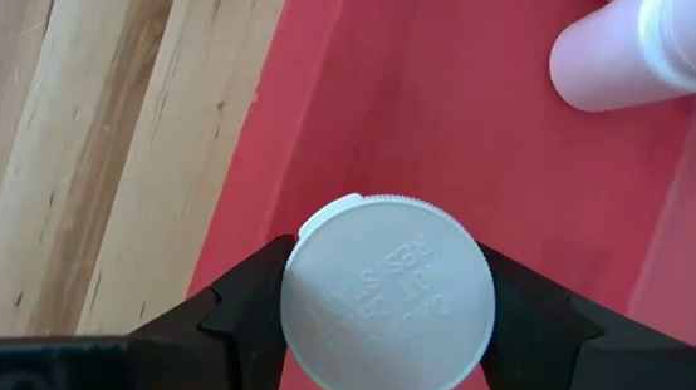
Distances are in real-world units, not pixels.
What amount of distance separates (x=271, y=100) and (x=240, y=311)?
0.120 m

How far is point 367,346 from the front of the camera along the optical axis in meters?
0.084

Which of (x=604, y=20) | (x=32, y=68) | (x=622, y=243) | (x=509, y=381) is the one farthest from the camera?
(x=622, y=243)

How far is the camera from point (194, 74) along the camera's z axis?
168 millimetres

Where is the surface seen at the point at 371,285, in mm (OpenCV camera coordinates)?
(5, 19, 84)

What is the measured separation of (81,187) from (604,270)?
0.232 m

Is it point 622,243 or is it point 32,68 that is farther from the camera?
point 622,243

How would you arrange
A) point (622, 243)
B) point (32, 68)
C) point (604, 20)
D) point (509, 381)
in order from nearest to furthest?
point (509, 381), point (604, 20), point (32, 68), point (622, 243)

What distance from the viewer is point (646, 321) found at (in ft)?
0.600

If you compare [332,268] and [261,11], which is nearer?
[332,268]

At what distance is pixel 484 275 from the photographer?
84 mm

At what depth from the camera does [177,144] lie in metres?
0.169

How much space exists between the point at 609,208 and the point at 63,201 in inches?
9.33

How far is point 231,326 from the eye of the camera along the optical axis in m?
0.062

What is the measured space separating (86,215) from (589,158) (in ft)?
0.719

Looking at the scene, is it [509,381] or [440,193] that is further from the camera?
[440,193]

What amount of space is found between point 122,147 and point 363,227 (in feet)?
0.426

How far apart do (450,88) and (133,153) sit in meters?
0.137

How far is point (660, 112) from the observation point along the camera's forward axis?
18.3 cm

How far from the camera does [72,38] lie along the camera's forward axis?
163mm

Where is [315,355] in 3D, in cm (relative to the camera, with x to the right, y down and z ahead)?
(-0.7, 3.3, 8.5)

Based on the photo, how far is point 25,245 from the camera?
0.544ft

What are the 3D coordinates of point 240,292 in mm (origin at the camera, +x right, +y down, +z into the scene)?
(-19, 17, 73)
